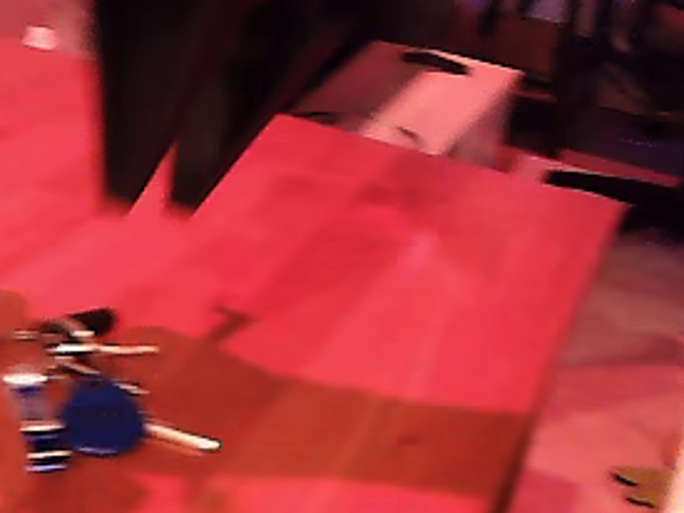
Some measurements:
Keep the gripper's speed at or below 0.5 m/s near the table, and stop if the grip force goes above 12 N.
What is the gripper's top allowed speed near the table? 0.5 m/s
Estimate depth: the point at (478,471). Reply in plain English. Judging by eye, the point at (478,471) is 42 cm from the camera.
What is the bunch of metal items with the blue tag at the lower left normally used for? Opening and closing locks
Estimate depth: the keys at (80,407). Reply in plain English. The scene depth at the keys at (80,407) is 40 cm.
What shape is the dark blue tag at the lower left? Round, like a disc
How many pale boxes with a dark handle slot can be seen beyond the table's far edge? There is one pale box with a dark handle slot.
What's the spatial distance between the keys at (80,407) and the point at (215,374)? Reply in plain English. The distance separating the keys at (80,407) and the point at (215,374) is roughly 6 cm.
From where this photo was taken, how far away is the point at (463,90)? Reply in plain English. The point at (463,90) appears at a camera distance of 206 cm.
